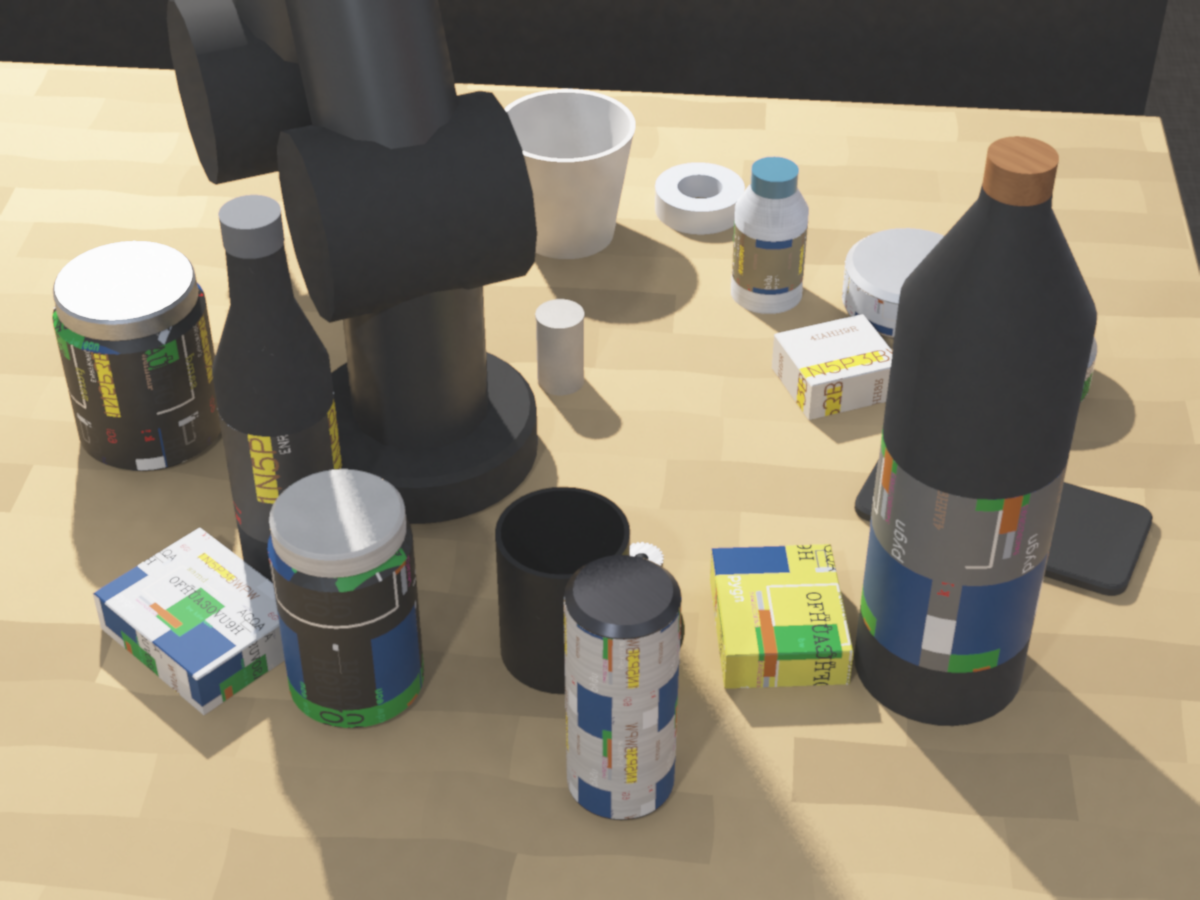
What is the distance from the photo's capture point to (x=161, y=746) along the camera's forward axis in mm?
963

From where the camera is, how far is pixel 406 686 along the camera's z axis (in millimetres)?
966

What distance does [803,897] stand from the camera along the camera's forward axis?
893mm

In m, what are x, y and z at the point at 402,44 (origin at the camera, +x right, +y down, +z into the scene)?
(-0.100, -0.206, 0.971)

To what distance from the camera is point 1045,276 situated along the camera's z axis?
0.817 meters

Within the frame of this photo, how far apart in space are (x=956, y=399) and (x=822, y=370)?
1.027ft

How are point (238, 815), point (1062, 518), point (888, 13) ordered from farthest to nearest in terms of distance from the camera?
1. point (888, 13)
2. point (1062, 518)
3. point (238, 815)

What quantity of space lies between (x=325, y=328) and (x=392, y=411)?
181mm

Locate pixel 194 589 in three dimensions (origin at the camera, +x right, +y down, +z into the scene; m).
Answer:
(-0.214, 0.074, 1.009)

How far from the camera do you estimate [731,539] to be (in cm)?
107.9

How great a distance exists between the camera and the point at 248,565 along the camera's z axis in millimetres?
1023

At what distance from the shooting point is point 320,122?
99.2 cm

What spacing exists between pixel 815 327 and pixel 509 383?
7.83 inches

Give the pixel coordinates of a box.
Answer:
[779,616]

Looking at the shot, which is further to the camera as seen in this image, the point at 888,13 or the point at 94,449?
the point at 888,13

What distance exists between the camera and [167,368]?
107.7cm

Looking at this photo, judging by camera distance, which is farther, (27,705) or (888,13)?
(888,13)

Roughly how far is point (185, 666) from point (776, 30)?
80.1cm
